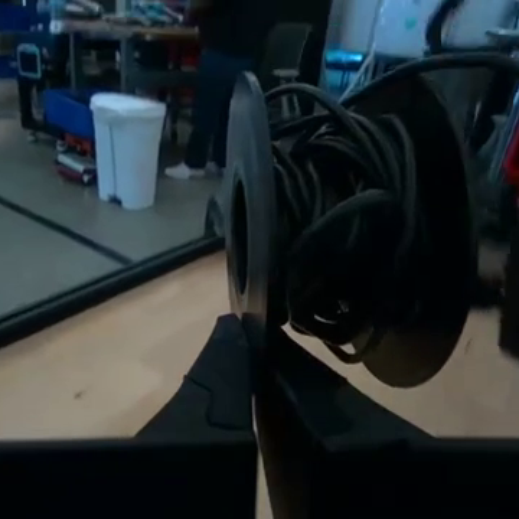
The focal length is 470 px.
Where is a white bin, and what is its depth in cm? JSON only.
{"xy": [129, 116], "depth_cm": 262.9}
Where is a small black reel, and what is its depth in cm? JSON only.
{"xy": [349, 232], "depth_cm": 10.0}
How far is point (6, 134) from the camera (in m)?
4.303
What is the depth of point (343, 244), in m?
0.102
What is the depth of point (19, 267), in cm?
212.4
